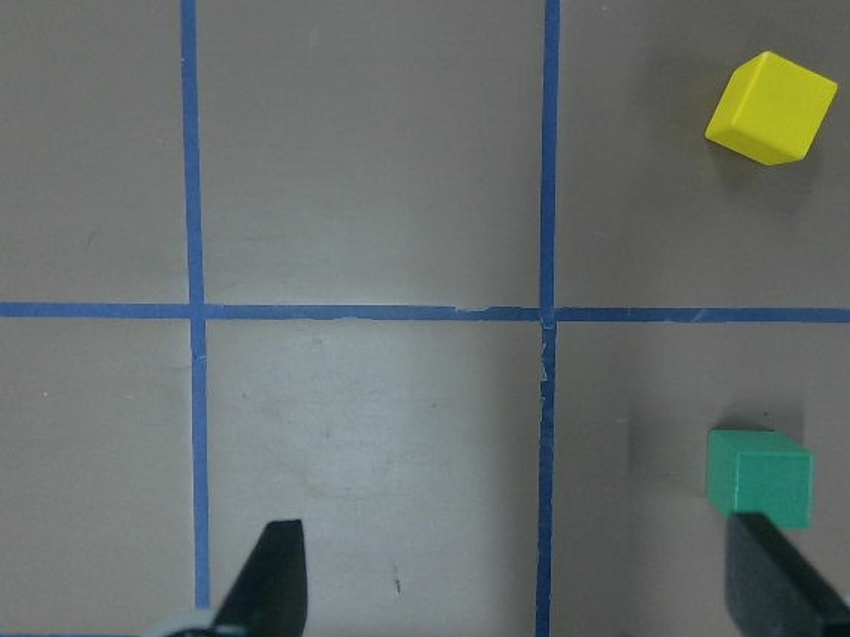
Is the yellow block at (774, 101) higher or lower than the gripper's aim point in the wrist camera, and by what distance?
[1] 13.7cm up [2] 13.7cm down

[1]

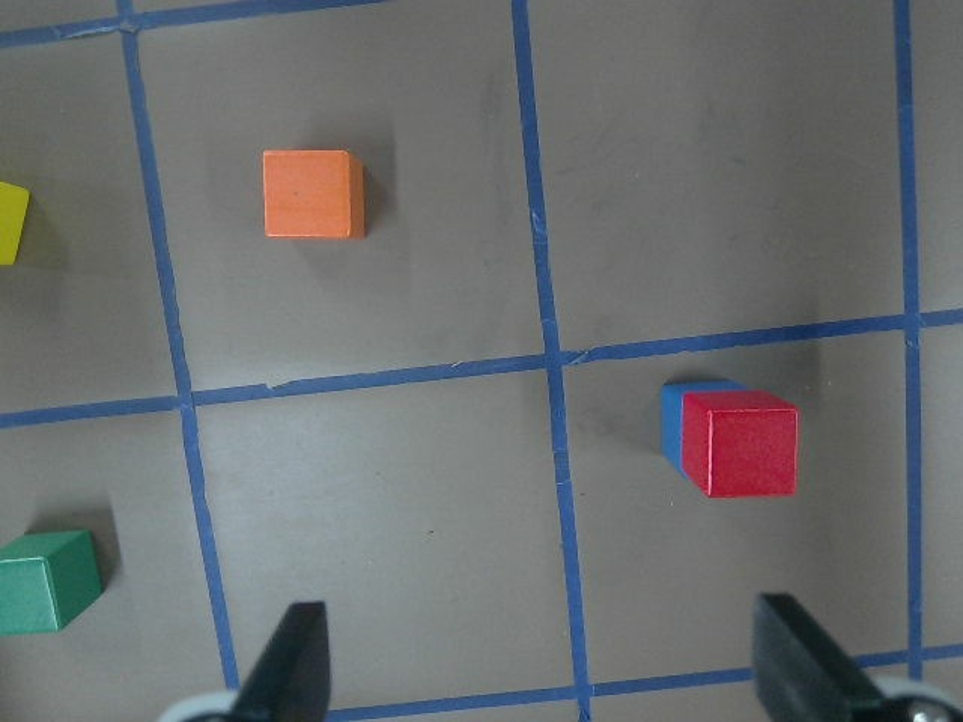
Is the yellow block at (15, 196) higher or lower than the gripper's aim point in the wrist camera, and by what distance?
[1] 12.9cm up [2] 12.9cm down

[1]

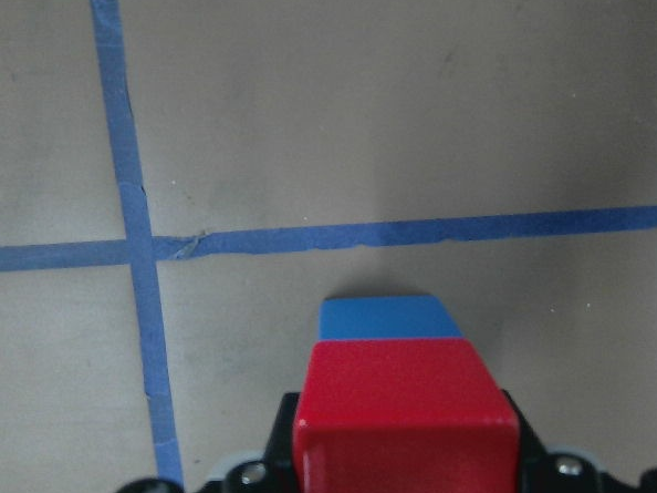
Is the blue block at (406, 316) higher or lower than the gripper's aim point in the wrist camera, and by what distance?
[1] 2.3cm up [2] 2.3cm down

[1]

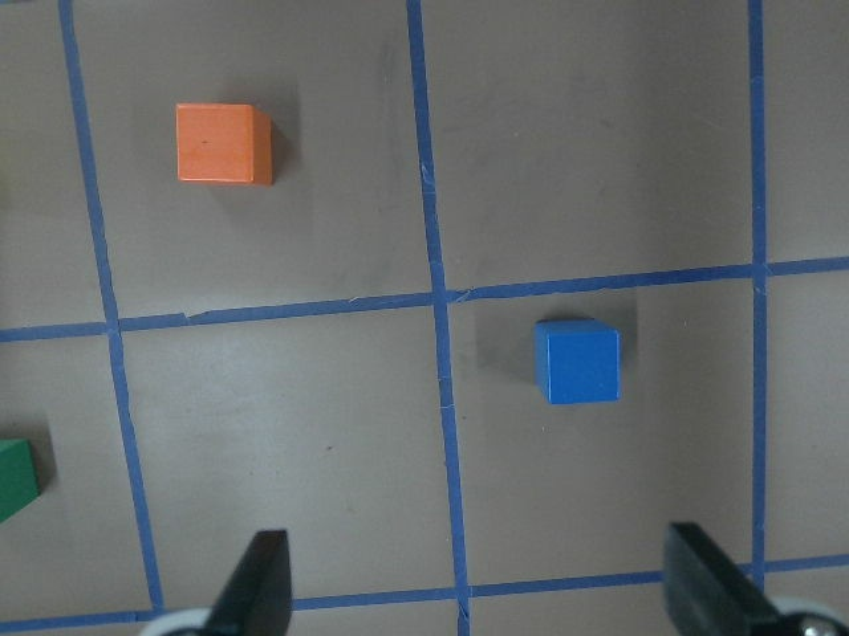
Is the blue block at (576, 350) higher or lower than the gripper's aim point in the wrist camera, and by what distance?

0.8cm up.

